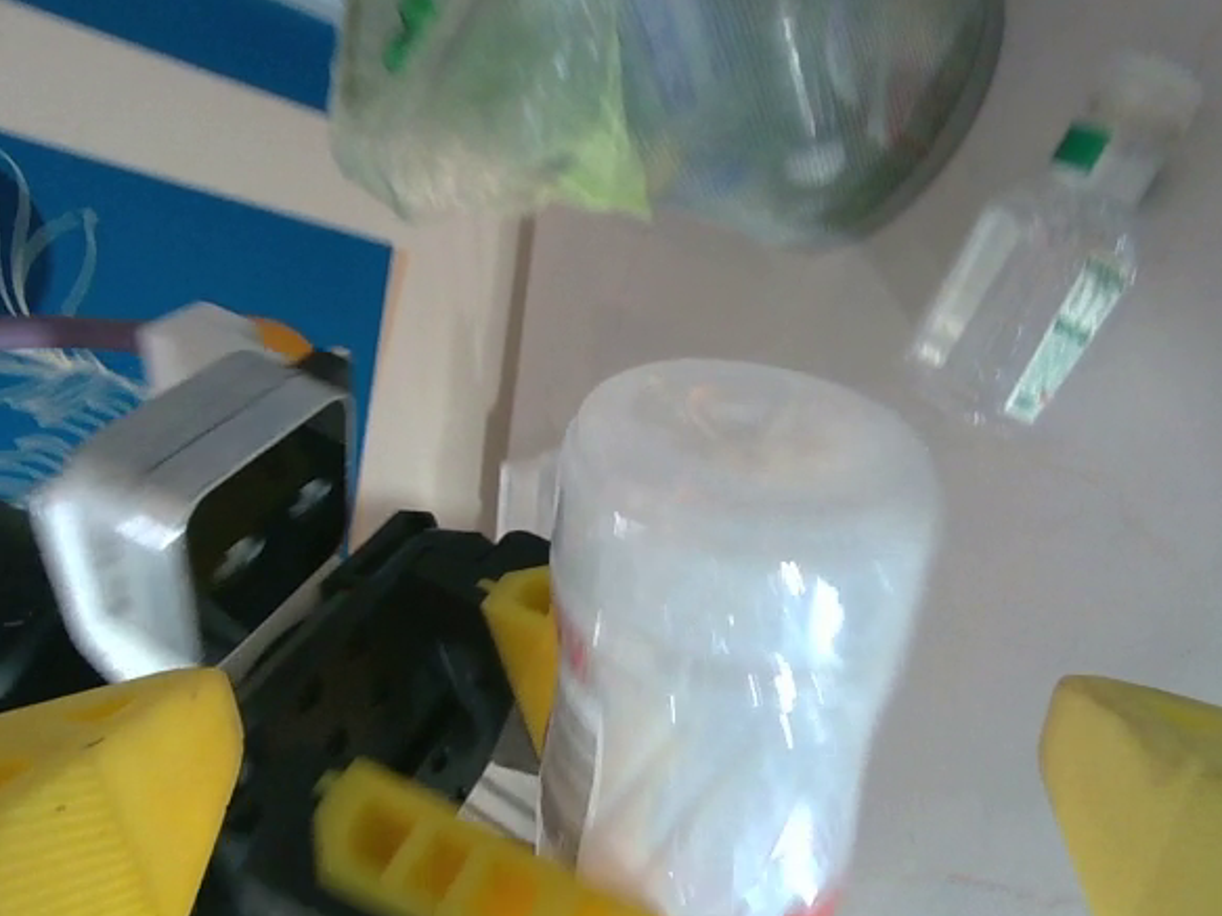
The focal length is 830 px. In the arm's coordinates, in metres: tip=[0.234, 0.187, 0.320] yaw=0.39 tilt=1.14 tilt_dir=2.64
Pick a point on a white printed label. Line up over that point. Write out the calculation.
White printed label: at (1097, 292)
Where the gripper would land: (844, 709)
Offset right in the image ≈ -0.058 m, after correcting for the viewing angle (in raw pixels, the point is right of the landing spot)
Offset up in the image ≈ 0.163 m
Image right, in the arm's axes = (cos(yaw), sin(yaw)) = (cos(0.39), sin(0.39)) = (0.925, 0.380)
Image up, in the arm's axes = (-sin(yaw), cos(yaw)) = (-0.380, 0.925)
Move = offset right × image right + offset up × image up = -0.058 × (0.925, 0.380) + 0.163 × (-0.380, 0.925) = (-0.116, 0.129) m
Target = tip + move = (0.234, 0.187) + (-0.116, 0.129) = (0.118, 0.316) m
Length of the move = √((-0.116)² + 0.129²) = 0.173 m
Lined up before the move (within 0.02 m)? 0.173 ≥ 0.02, so no
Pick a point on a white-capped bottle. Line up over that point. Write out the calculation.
White-capped bottle: at (1044, 267)
Where the gripper would land: (844, 709)
Offset right in the image ≈ -0.068 m, after correcting for the viewing angle (in raw pixels, the point is right of the landing spot)
Offset up in the image ≈ 0.173 m
Image right, in the arm's axes = (cos(yaw), sin(yaw)) = (cos(0.39), sin(0.39)) = (0.925, 0.380)
Image up, in the arm's axes = (-sin(yaw), cos(yaw)) = (-0.380, 0.925)
Move = offset right × image right + offset up × image up = -0.068 × (0.925, 0.380) + 0.173 × (-0.380, 0.925) = (-0.129, 0.134) m
Target = tip + move = (0.234, 0.187) + (-0.129, 0.134) = (0.105, 0.321) m
Length of the move = √((-0.129)² + 0.134²) = 0.186 m
Lined up before the move (within 0.02 m)? 0.186 ≥ 0.02, so no
